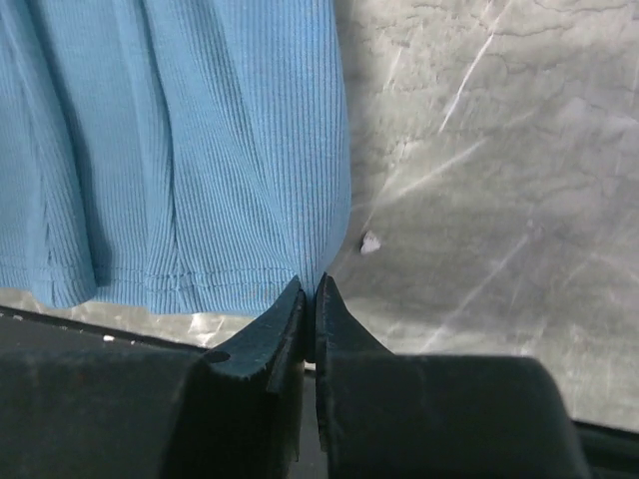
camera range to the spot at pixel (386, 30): 0.12 m.
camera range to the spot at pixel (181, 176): 0.15 m.
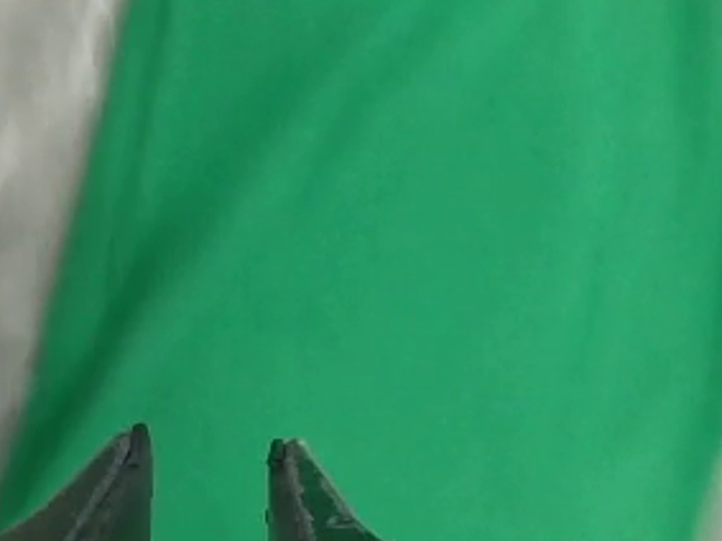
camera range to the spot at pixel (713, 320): 0.45 m.
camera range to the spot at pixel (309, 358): 0.31 m.
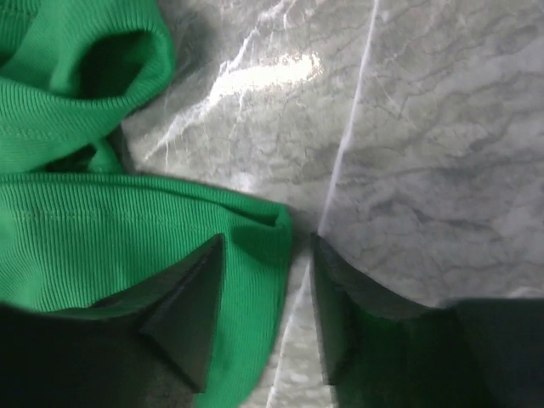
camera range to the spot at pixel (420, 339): 0.04 m.
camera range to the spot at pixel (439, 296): 0.14 m.
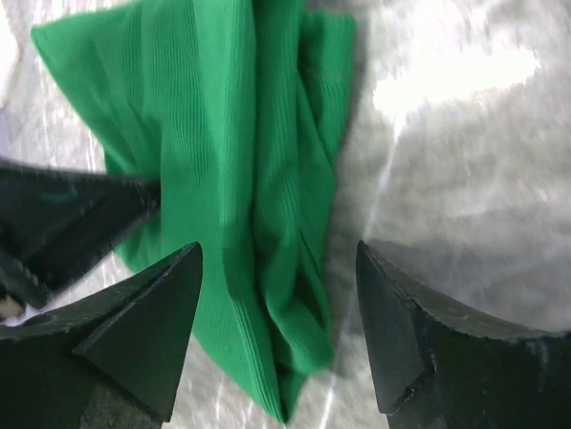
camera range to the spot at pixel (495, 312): 0.12 m.
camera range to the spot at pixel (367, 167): 0.14 m.
